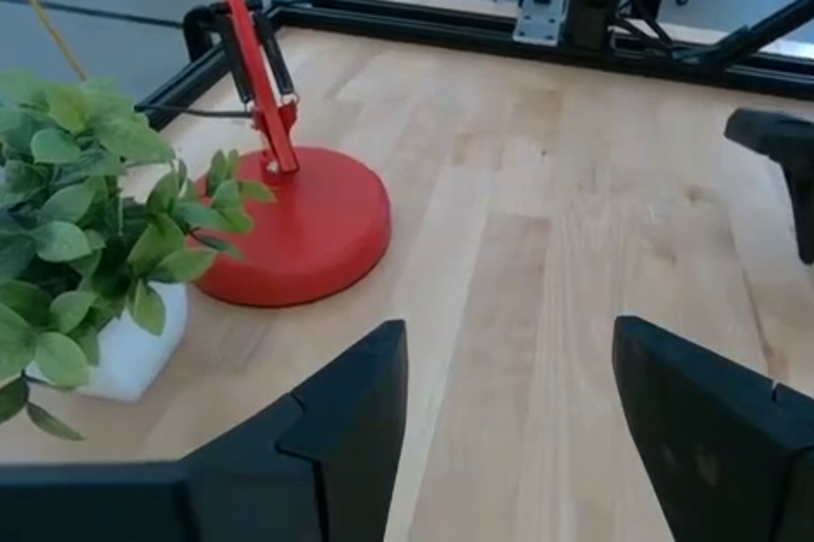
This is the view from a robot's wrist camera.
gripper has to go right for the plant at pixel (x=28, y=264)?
No
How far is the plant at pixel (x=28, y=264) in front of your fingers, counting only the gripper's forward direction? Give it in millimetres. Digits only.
100
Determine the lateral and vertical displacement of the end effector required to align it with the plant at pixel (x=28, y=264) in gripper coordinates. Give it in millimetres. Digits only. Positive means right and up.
(-176, -27)
